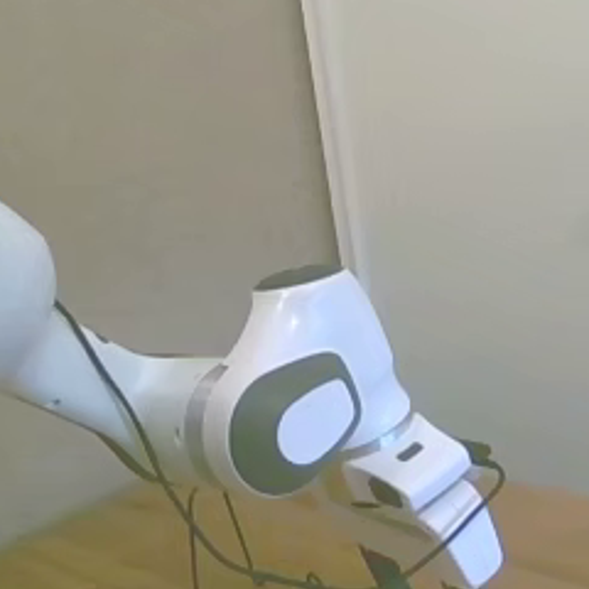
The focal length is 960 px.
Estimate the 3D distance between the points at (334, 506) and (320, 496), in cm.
2.0
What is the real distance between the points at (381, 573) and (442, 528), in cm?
16.6
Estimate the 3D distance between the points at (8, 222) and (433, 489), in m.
0.339
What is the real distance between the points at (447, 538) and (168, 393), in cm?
22.3
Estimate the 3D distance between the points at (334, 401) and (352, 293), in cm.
8.5
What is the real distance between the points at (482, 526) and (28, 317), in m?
0.356
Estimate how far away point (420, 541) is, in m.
0.729
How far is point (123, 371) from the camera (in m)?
0.681
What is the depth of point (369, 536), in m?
0.794
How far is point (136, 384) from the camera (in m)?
0.689
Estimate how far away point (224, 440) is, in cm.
62.1
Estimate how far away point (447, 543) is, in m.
0.689
